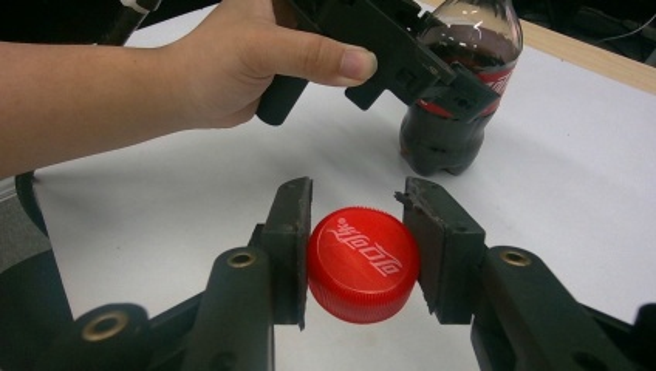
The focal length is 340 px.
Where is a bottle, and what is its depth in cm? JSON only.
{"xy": [472, 39], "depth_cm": 18.7}
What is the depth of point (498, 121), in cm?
30.2
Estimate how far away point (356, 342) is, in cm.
19.2
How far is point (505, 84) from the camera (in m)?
0.20
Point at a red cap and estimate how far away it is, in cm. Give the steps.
Pixel: (362, 255)
Endpoints: (363, 207), (363, 322)
Apparent size = 322 - 207 = 115 px
Real size ≈ 3.0 cm
Distance = focal length × real size / apparent size = 340 × 3.0 / 115 = 8.9 cm
